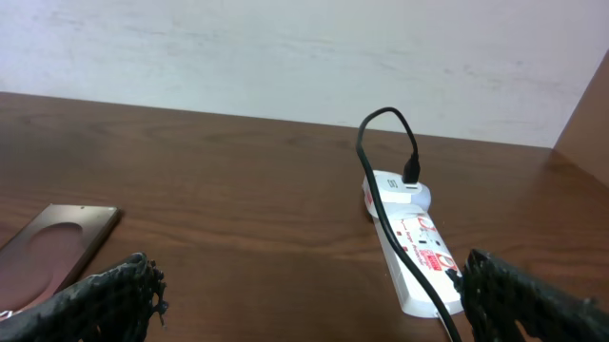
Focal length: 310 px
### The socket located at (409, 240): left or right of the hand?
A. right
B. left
A.

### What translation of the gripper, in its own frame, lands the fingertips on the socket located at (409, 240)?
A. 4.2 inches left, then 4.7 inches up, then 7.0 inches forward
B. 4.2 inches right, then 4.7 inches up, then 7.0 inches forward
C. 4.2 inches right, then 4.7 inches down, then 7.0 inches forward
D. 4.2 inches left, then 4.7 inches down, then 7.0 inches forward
C.

